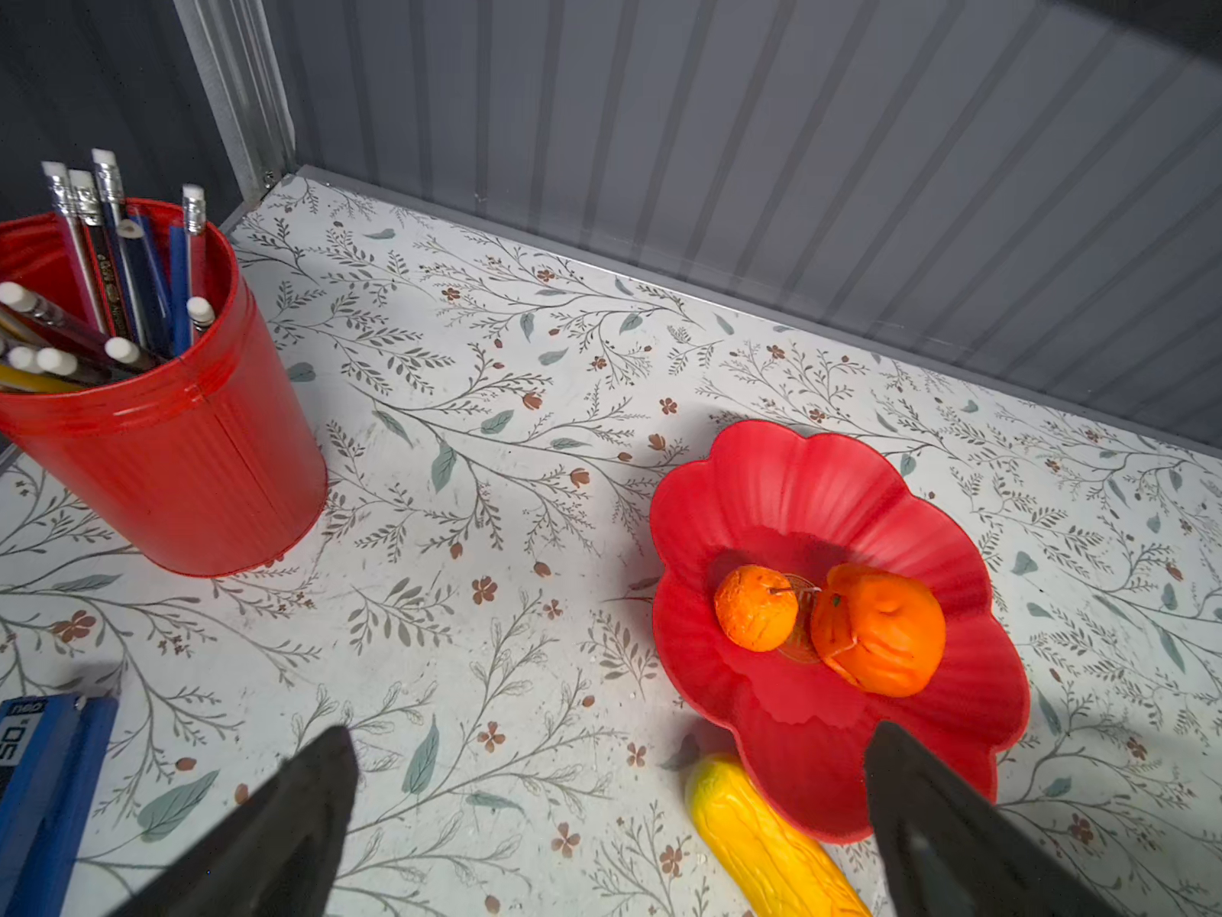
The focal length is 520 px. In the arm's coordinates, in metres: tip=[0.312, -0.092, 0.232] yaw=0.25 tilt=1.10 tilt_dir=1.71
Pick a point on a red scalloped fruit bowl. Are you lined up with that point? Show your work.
Red scalloped fruit bowl: pixel (794, 504)
Where the gripper would land if it went straight down: (513, 824)
Gap right in the picture ≈ 0.198 m
Gap up in the picture ≈ 0.193 m
Picture right, in the arm's axes = (cos(yaw), sin(yaw)) = (cos(0.25), sin(0.25)) = (0.969, 0.247)
Picture up, in the arm's axes = (-sin(yaw), cos(yaw)) = (-0.247, 0.969)
Move = gap right × picture right + gap up × picture up = 0.198 × (0.969, 0.247) + 0.193 × (-0.247, 0.969) = (0.144, 0.236) m
New position = tip + move = (0.312, -0.092) + (0.144, 0.236) = (0.456, 0.144) m
Distance to move = √(0.144² + 0.236²) = 0.276 m
Lined up (within 0.02 m)? 0.276 ≥ 0.02, so no
